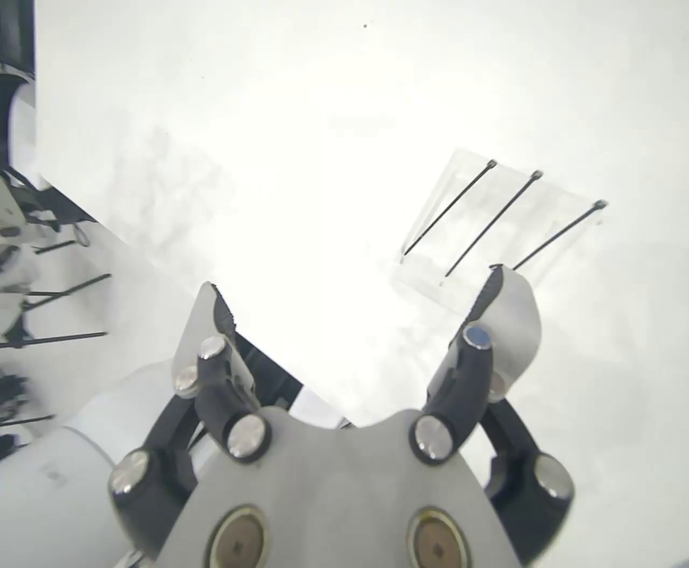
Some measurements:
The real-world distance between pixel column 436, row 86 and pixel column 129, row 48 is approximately 41.2 centimetres.
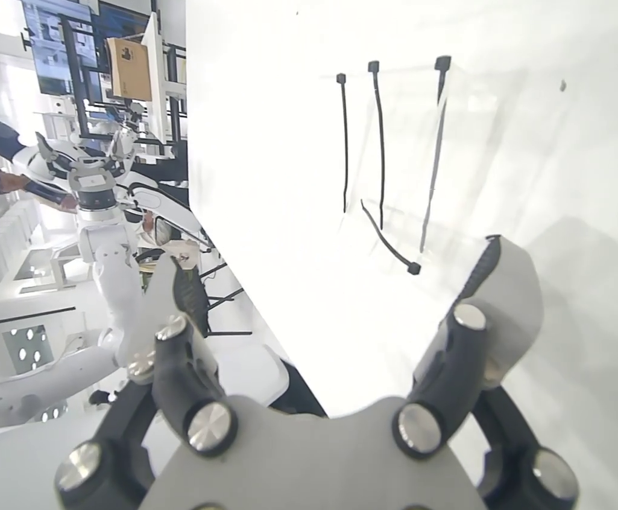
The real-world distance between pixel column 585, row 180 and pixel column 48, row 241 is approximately 650.9 centimetres.
